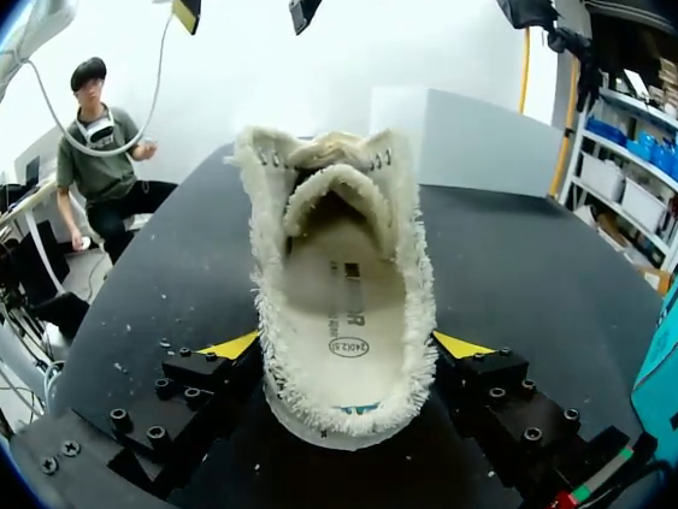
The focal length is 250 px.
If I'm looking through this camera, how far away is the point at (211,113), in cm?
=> 125.5 cm
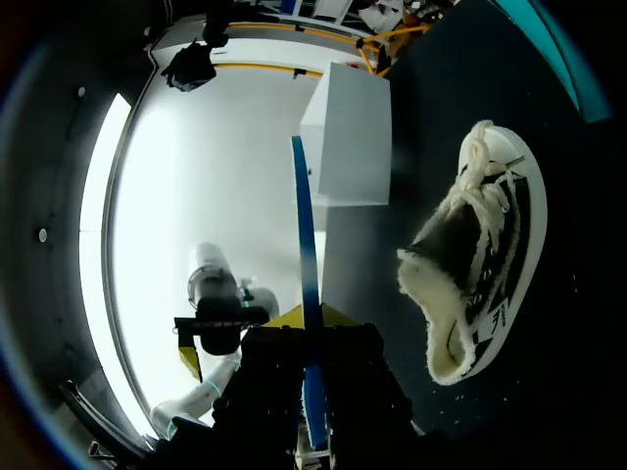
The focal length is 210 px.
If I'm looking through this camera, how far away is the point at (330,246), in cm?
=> 69.9 cm
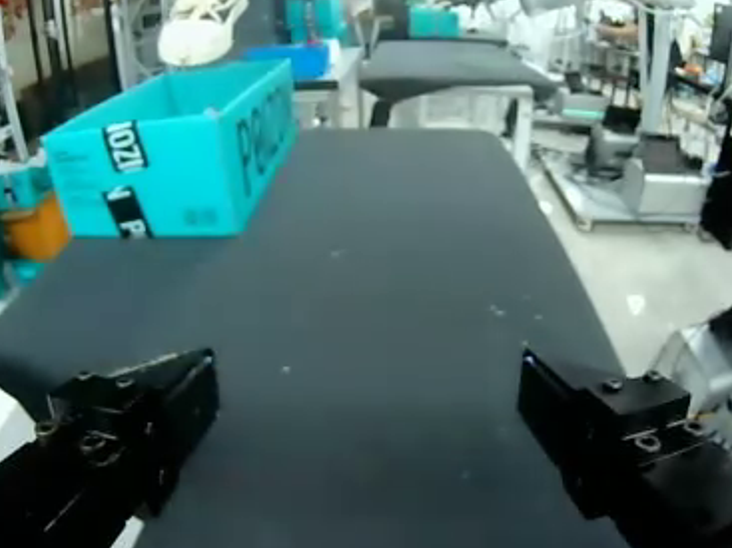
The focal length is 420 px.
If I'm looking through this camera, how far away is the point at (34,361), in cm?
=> 33.0 cm
